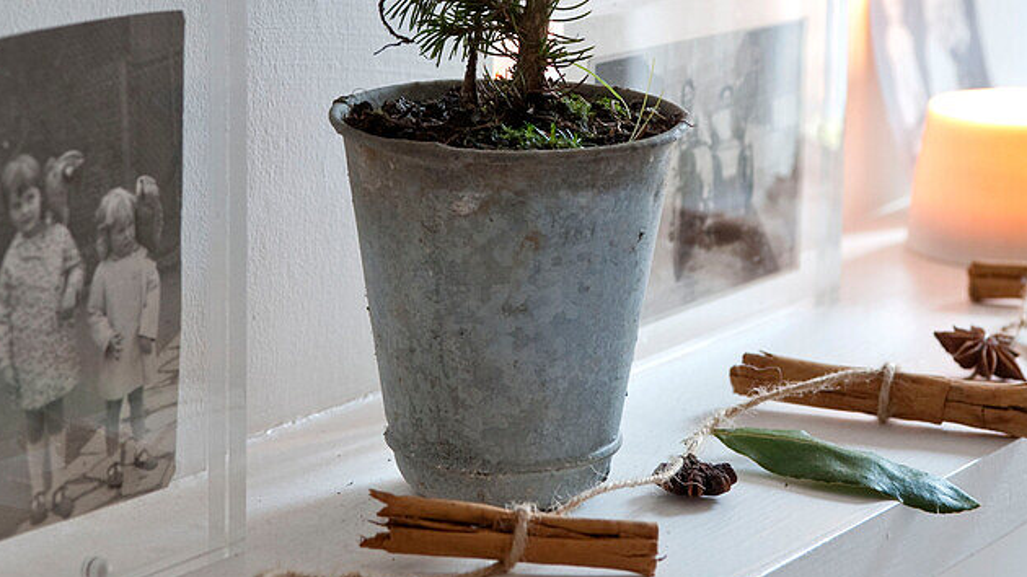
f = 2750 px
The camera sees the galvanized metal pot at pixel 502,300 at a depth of 72.6cm.
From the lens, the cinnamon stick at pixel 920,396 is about 83.5cm away.
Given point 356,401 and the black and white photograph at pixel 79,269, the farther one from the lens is point 356,401.
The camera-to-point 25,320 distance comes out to 67.4cm.
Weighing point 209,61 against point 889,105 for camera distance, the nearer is point 209,61.
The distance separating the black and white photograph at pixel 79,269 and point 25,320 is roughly 2.0cm.
